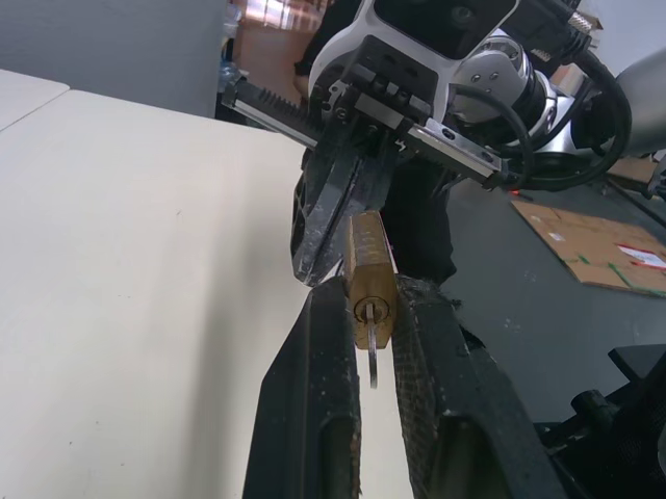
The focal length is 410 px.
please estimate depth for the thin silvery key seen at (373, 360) 4 inches.
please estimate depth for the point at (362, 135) 6 inches.
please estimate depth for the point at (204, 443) 8 inches.
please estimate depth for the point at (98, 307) 10 inches.
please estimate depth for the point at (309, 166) 6 inches.
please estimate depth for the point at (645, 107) 9 inches.
